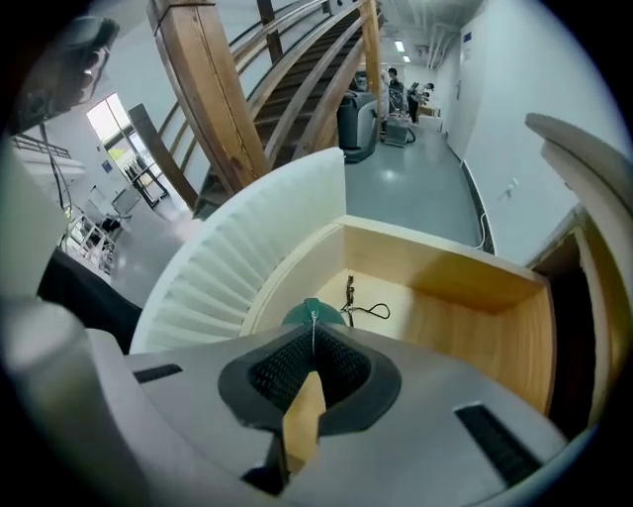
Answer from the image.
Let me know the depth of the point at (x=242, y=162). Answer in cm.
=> 44.1 centimeters
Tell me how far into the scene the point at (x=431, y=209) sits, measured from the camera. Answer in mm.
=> 982 millimeters
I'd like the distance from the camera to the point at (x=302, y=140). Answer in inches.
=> 34.3 inches
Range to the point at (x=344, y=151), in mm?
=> 1369 millimeters
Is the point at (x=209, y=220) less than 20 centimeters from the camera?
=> yes
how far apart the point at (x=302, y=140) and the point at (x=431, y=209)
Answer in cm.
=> 108.9 centimeters
